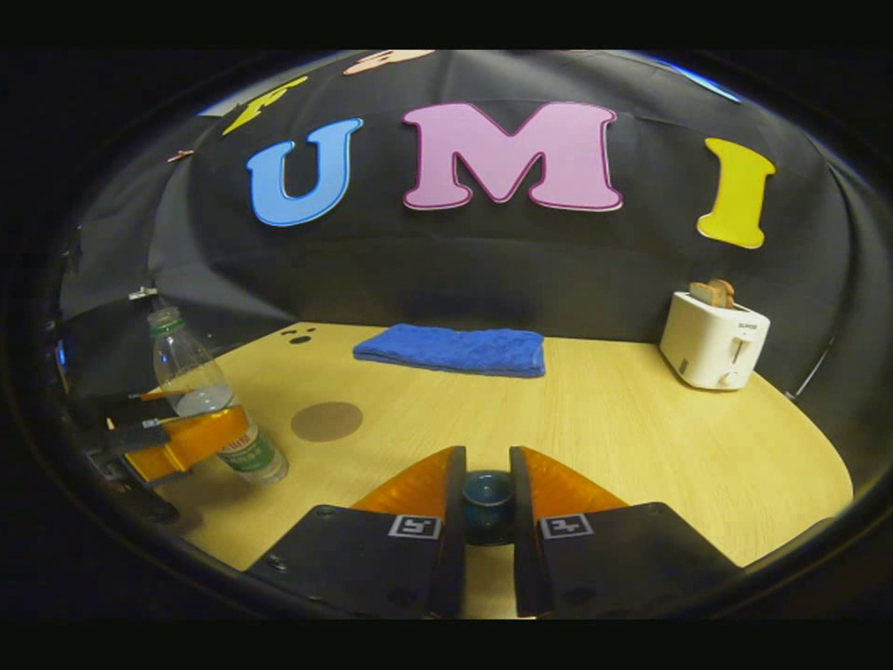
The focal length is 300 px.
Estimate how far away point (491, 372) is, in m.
0.510
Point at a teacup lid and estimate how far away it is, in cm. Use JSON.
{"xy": [487, 491], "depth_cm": 10.6}
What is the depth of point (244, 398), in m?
0.374
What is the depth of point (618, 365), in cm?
54.1
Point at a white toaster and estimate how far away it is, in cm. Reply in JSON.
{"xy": [714, 341], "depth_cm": 40.0}
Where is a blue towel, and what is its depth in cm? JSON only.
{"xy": [449, 351], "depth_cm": 56.1}
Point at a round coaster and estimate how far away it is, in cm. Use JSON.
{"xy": [326, 421], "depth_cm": 35.6}
